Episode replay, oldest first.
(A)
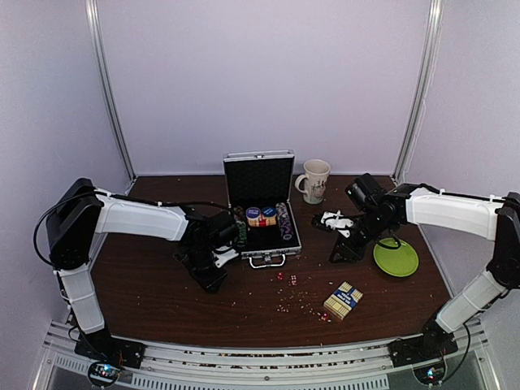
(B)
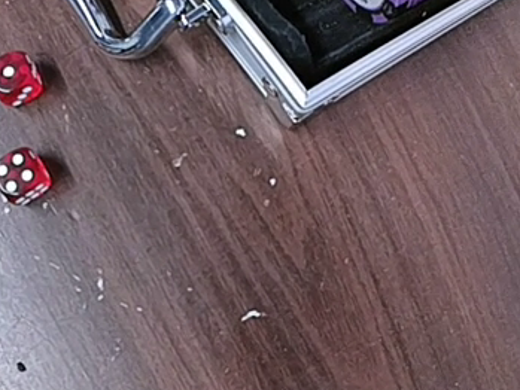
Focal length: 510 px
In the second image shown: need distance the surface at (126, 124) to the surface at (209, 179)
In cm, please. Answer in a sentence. It comes to 4 centimetres.
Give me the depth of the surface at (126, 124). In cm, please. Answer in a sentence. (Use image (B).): I'd estimate 18 centimetres.
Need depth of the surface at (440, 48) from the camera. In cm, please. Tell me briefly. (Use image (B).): Maybe 20 centimetres.
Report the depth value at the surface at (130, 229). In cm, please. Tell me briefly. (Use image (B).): Approximately 18 centimetres.
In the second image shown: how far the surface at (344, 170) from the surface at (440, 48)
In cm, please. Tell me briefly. 7 centimetres or so.
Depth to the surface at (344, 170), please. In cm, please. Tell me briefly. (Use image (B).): Roughly 19 centimetres from the viewpoint.
